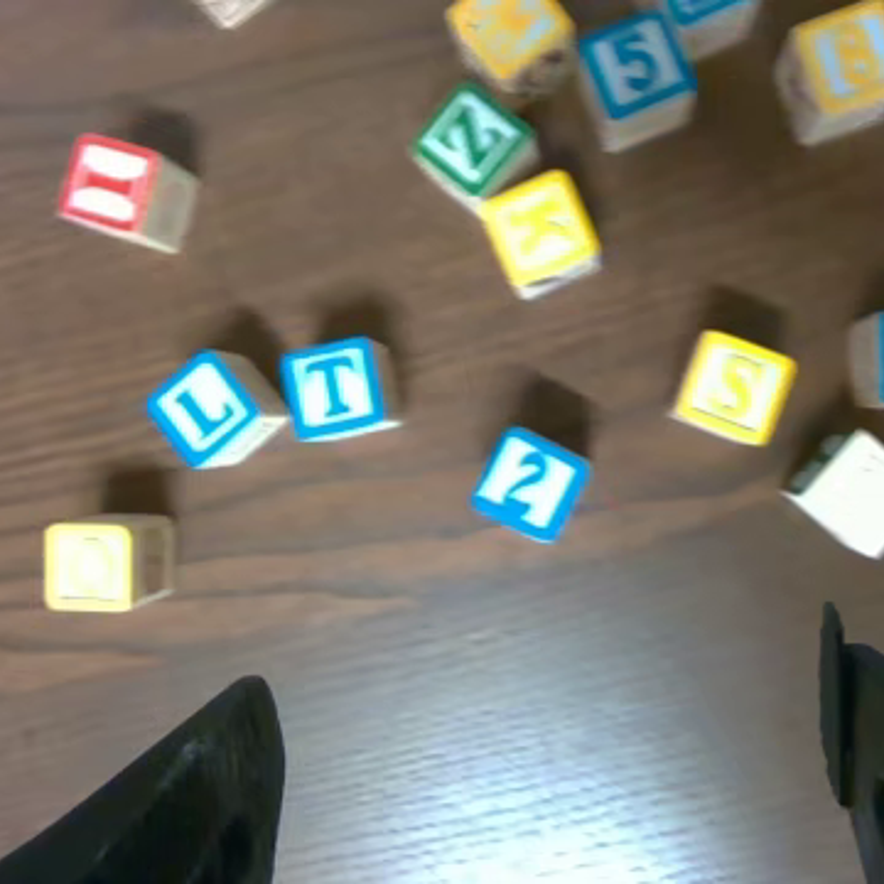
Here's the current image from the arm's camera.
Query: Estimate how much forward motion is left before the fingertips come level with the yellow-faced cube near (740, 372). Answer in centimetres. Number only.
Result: 17
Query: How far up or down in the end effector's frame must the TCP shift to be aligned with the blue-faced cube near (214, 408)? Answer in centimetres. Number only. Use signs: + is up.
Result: -3
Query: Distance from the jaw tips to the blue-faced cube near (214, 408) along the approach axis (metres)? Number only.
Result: 0.18
